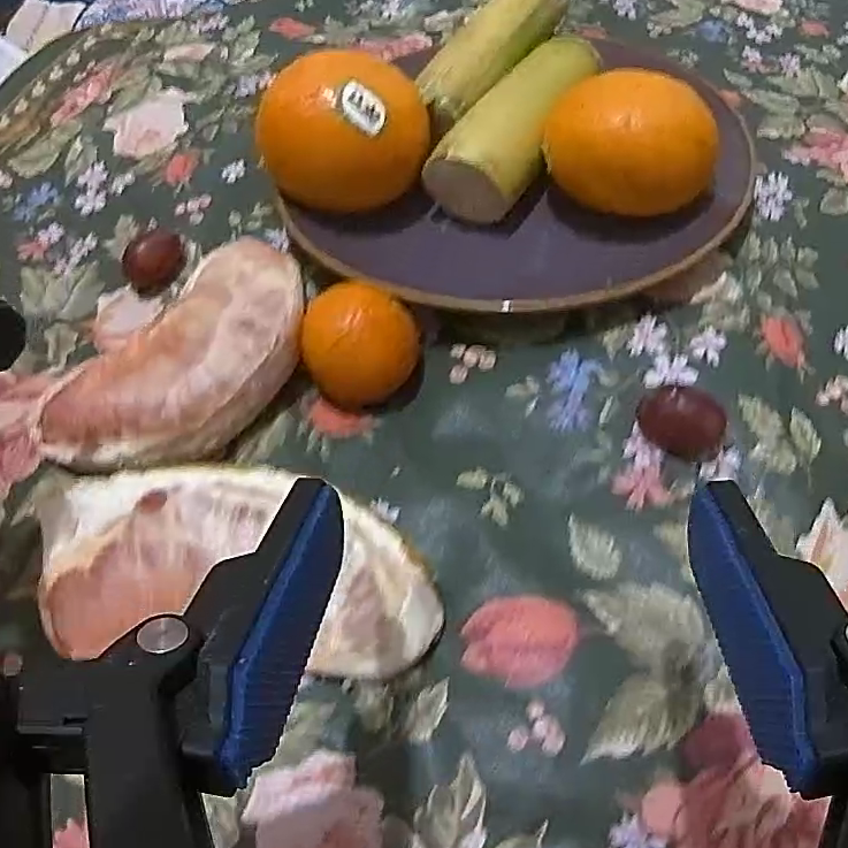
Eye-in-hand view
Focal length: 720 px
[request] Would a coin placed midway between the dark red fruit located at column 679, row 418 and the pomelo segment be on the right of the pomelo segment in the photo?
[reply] Yes.
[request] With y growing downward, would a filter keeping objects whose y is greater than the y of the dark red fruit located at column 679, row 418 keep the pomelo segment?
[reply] Yes.
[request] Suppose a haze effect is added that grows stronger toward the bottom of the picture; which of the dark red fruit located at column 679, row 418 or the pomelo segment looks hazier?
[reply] The pomelo segment.
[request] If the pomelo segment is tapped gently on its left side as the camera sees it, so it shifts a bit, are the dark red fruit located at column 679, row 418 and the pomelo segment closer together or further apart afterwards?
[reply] Closer together.
